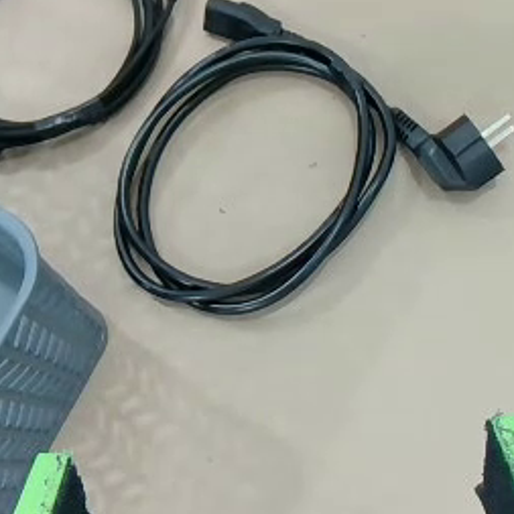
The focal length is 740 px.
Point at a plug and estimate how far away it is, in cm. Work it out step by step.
Location: (458, 157)
Edges: (450, 190), (453, 123)
Span in pixels = sqrt((453 - 450)**2 + (190 - 123)**2) = 67 px
Physical span ~ 3.5 cm
Depth = focal length * physical span / span in pixels = 740 * 3.5 / 67 = 38.7 cm
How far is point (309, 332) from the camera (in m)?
0.375
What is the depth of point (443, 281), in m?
0.378
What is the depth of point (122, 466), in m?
0.360
